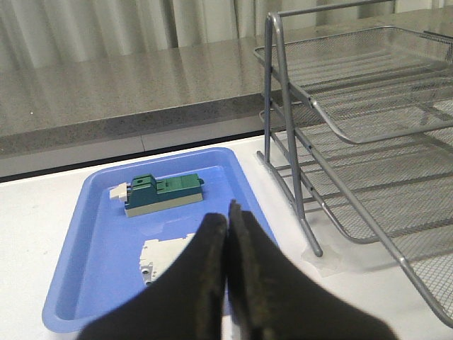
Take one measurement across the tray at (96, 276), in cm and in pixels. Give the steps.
True span: about 28.4 cm
Edges: (57, 264), (245, 179)
Apparent span = sqrt((245 - 57)^2 + (264 - 179)^2) = 206 px
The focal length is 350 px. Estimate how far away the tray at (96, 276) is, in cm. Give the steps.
Depth = focal length * true span / apparent span = 350 * 28.4 / 206 = 48.3 cm
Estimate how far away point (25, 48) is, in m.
1.16
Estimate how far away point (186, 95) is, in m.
0.74
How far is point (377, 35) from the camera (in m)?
0.63
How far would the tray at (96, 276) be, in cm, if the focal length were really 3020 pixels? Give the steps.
Depth = focal length * true span / apparent span = 3020 * 28.4 / 206 = 416.3 cm
